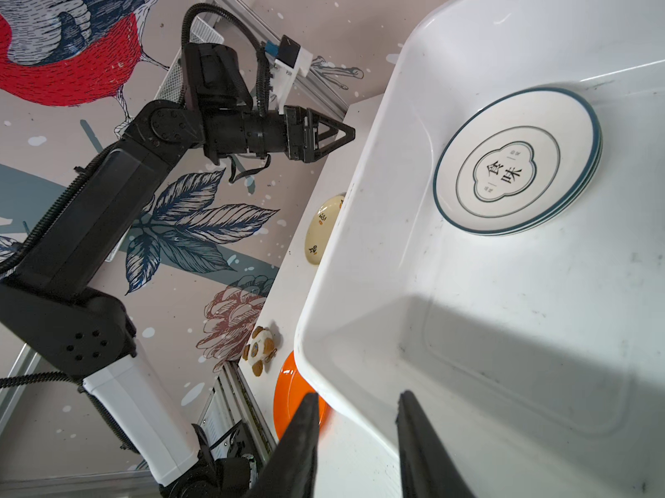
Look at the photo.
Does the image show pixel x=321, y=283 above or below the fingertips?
Above.
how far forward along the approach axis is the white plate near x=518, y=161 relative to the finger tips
10.8 inches.
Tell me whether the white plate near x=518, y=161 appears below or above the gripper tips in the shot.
Above.
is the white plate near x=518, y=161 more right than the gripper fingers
Yep.
